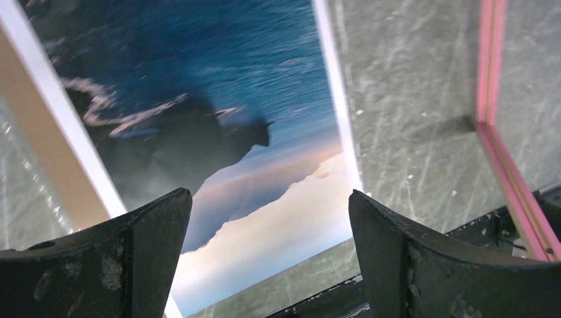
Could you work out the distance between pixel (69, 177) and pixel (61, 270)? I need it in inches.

10.9 in

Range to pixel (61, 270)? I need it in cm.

6.2 cm

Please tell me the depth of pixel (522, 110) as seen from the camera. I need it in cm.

48.1 cm

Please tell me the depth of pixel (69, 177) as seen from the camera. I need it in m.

0.285 m

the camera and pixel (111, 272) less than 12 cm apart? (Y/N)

Y

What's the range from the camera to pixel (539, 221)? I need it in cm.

35.8 cm

